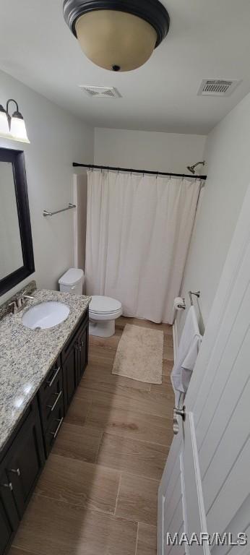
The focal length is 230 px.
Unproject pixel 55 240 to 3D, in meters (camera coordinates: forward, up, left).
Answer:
(2.20, 0.36, 0.67)

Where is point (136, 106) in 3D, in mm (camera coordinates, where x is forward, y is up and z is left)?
(1671, 1248, -87)

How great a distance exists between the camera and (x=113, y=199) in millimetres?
2521

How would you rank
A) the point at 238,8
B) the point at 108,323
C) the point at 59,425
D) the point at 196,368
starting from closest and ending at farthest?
the point at 238,8, the point at 196,368, the point at 59,425, the point at 108,323

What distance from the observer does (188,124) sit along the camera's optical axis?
6.88 feet

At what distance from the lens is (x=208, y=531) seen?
1.90 feet

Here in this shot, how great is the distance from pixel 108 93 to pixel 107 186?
1.07 metres

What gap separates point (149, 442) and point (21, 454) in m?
0.99

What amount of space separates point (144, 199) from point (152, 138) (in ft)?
2.77

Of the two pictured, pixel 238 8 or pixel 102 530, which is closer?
pixel 238 8

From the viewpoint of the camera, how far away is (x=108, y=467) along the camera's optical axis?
1.55 metres

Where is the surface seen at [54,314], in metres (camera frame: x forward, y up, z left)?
(1.80, -0.29, 0.55)

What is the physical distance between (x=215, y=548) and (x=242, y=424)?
1.02 ft

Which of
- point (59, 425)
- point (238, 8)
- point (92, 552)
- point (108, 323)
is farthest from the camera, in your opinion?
point (108, 323)

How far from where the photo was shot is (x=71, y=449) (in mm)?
1633

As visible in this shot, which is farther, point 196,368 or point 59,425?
point 59,425

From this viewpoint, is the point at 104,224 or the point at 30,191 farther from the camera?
the point at 104,224

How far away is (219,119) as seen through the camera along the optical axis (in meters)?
1.81

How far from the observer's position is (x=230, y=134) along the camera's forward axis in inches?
59.2

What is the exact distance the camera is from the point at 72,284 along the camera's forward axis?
233 cm

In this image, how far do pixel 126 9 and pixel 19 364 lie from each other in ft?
4.79

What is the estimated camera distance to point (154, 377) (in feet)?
7.30

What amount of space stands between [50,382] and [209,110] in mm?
2074
